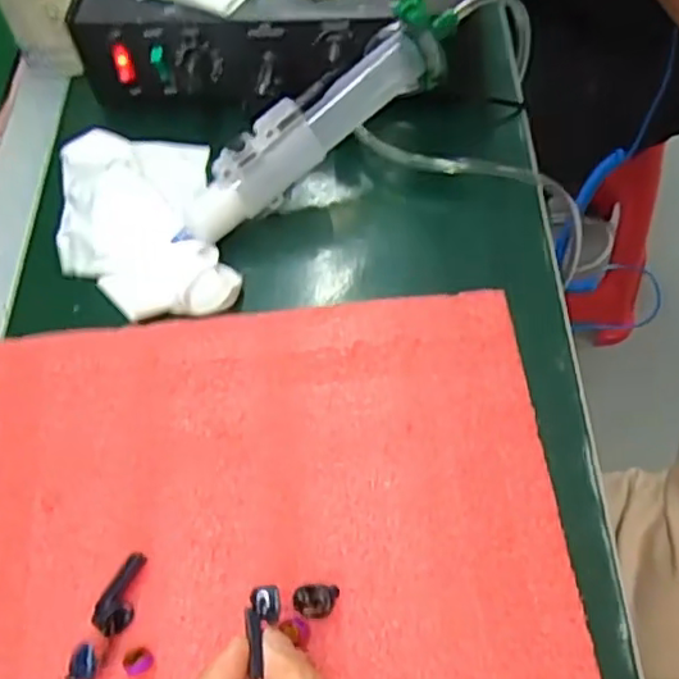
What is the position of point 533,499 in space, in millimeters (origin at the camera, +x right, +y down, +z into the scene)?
(84, 70, 316)

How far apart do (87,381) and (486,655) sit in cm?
22.5

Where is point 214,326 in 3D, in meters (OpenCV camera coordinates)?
(-0.063, -0.006, 0.378)

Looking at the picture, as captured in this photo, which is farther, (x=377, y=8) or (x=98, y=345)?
(x=377, y=8)

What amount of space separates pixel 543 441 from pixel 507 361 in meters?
0.043

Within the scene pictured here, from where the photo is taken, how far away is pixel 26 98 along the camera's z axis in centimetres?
51.1

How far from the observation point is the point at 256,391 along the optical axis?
356mm

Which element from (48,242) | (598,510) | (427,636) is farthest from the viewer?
(48,242)

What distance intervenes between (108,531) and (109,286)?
0.474ft

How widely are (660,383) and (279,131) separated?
0.936 metres

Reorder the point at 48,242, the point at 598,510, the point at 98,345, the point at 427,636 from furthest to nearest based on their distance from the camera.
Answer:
the point at 48,242 → the point at 98,345 → the point at 598,510 → the point at 427,636

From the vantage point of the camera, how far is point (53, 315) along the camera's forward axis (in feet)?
1.322

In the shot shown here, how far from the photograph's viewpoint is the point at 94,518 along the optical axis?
324mm

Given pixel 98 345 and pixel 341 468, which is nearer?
pixel 341 468

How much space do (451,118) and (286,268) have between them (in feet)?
0.470

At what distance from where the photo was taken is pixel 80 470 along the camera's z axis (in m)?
0.338

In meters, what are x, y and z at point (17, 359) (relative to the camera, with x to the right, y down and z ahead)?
(-0.160, 0.011, 0.372)

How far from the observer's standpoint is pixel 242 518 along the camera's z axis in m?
0.320

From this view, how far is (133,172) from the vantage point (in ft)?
1.373

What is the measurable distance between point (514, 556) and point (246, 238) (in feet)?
0.804

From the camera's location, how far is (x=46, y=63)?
507 mm

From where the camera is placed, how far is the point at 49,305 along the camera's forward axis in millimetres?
406

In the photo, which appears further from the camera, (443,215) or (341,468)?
(443,215)
